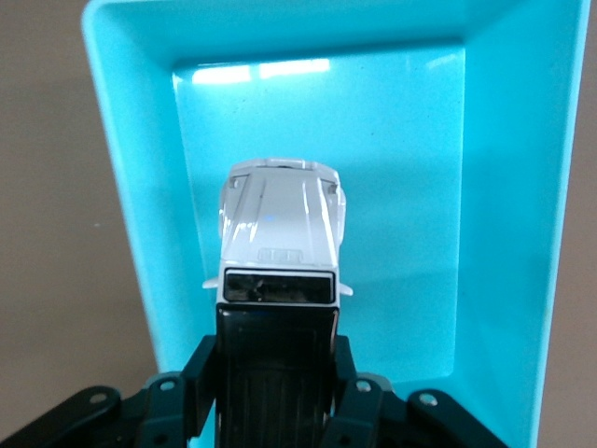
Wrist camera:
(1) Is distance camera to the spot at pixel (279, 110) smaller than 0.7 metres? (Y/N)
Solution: Y
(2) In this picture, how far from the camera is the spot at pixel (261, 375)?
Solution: 130 millimetres
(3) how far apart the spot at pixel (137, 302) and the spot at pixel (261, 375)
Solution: 219 millimetres
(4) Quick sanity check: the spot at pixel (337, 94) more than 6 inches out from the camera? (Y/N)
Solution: Y
